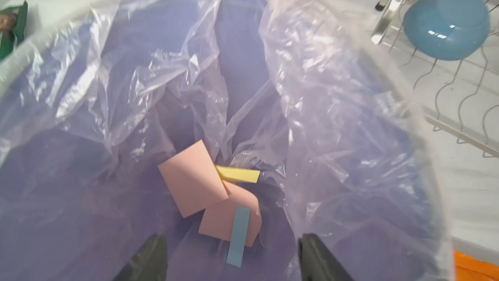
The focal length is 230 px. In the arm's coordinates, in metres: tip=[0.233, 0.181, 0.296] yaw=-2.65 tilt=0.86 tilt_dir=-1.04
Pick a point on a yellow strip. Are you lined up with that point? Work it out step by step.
Yellow strip: pixel (239, 174)
Going straight down, the gripper lands at: (241, 228)
Gap right in the image ≈ -0.002 m
Gap up in the image ≈ 0.058 m
Image right, in the arm's axes = (cos(yaw), sin(yaw)) = (cos(-2.65), sin(-2.65)) = (-0.882, -0.472)
Image up, in the arm's axes = (-sin(yaw), cos(yaw)) = (0.472, -0.882)
Move = gap right × image right + gap up × image up = -0.002 × (-0.882, -0.472) + 0.058 × (0.472, -0.882) = (0.029, -0.050) m
Goal = tip + move = (0.233, 0.181) + (0.029, -0.050) = (0.262, 0.131) m
Distance to move = √(0.029² + (-0.050)²) = 0.058 m
Lined up (within 0.02 m)? 0.058 ≥ 0.02, so no
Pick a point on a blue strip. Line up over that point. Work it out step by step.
Blue strip: pixel (238, 237)
Going straight down, the gripper lands at: (241, 228)
Gap right in the image ≈ -0.003 m
Gap up in the image ≈ -0.008 m
Image right, in the arm's axes = (cos(yaw), sin(yaw)) = (cos(-2.65), sin(-2.65)) = (-0.882, -0.472)
Image up, in the arm's axes = (-sin(yaw), cos(yaw)) = (0.472, -0.882)
Move = gap right × image right + gap up × image up = -0.003 × (-0.882, -0.472) + (-0.008) × (0.472, -0.882) = (-0.001, 0.008) m
Goal = tip + move = (0.233, 0.181) + (-0.001, 0.008) = (0.232, 0.189) m
Distance to move = √((-0.001)² + 0.008²) = 0.008 m
Lined up before the move (within 0.02 m)? 0.008 < 0.02, so yes
